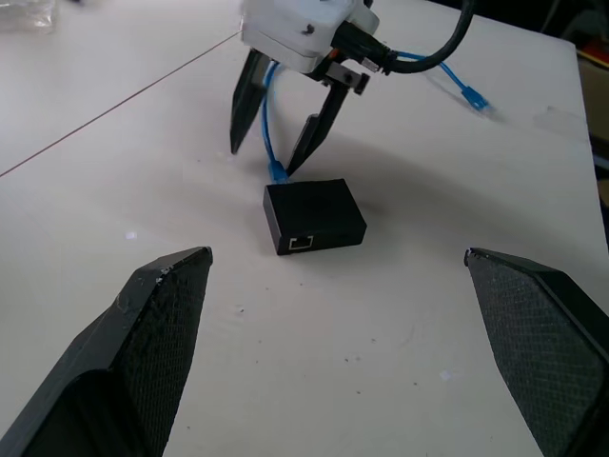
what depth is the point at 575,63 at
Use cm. around 46.8 centimeters
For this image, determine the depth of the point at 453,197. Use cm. around 26.6 centimeters
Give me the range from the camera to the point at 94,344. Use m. around 0.060 meters
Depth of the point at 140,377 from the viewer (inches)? around 2.5 inches
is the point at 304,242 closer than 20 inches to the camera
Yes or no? yes
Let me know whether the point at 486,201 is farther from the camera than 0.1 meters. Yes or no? yes
